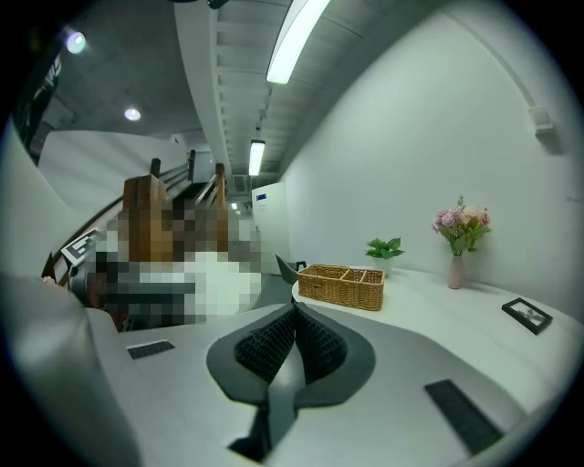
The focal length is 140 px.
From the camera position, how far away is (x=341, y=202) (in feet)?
3.94

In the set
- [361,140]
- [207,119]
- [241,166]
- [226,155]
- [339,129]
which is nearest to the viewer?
[361,140]

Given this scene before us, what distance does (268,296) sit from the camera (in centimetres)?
218.5

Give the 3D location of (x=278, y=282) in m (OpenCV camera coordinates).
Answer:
(-0.330, 0.974, 2.817)

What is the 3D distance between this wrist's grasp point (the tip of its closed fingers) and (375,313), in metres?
0.40

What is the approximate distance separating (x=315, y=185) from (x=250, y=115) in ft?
4.70

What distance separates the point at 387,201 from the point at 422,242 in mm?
326

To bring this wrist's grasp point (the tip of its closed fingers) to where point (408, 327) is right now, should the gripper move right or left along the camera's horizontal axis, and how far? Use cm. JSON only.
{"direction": "right", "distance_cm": 30.4}

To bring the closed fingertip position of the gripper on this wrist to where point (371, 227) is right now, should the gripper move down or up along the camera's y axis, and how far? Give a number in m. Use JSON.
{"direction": "up", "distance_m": 0.113}

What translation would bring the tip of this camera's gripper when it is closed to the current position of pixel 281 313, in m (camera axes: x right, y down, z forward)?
(-0.002, 0.003, -0.015)

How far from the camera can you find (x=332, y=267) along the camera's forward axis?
0.58m

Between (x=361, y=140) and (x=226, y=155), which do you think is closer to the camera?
(x=361, y=140)

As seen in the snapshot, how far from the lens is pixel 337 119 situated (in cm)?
106.5

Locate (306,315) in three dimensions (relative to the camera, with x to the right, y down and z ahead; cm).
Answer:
(0.9, 5.8, 9.3)

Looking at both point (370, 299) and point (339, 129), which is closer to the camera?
point (370, 299)

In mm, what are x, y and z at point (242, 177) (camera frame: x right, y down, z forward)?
(-1396, -1573, 3408)

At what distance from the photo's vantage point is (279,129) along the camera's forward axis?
195.0 centimetres

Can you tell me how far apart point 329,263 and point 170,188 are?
424.7cm

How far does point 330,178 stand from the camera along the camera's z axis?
1324 millimetres

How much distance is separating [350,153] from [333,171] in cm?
27.7

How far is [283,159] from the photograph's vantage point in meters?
2.88

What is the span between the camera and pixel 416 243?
59.7 centimetres

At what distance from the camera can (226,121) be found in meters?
1.61

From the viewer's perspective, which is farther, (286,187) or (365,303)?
(286,187)

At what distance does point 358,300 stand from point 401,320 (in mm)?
143

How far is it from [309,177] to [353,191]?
883 mm

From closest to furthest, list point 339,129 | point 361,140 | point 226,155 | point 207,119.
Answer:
point 361,140
point 339,129
point 207,119
point 226,155
